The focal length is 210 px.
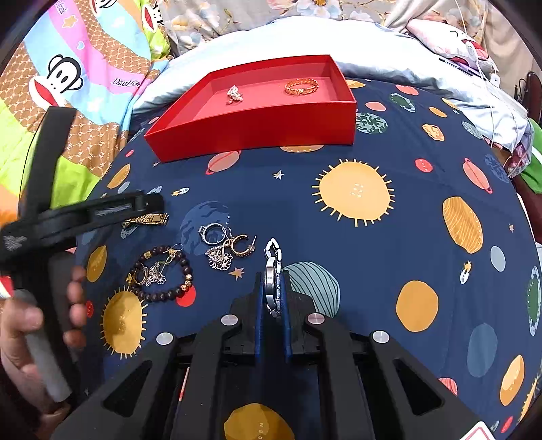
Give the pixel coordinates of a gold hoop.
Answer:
[241,245]

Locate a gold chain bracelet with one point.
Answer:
(301,86)

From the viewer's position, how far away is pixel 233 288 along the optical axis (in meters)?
0.143

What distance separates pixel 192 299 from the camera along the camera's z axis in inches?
5.64

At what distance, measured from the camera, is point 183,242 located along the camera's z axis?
17.2 cm

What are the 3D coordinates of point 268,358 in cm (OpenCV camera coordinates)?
(-0.3, 8.2, 11.3)

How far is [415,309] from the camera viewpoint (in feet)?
0.352

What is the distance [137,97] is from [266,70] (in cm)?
38.1

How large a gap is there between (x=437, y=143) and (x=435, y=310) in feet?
0.654

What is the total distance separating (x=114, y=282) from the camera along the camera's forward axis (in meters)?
0.164

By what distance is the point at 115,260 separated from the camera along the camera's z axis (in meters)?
0.179

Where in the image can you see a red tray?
(257, 132)

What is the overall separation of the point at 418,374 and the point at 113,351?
0.219 m

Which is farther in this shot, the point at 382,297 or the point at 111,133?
the point at 111,133

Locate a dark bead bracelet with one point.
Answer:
(163,294)

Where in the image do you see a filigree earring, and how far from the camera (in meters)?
(220, 259), 0.156 meters

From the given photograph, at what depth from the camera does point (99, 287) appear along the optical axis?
0.164 m

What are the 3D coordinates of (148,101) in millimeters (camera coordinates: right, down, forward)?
(-308, -315, 384)

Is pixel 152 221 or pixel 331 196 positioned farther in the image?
pixel 152 221

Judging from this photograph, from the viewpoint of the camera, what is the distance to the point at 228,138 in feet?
0.677

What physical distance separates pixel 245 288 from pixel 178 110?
0.925 feet

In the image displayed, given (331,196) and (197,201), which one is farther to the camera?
(197,201)
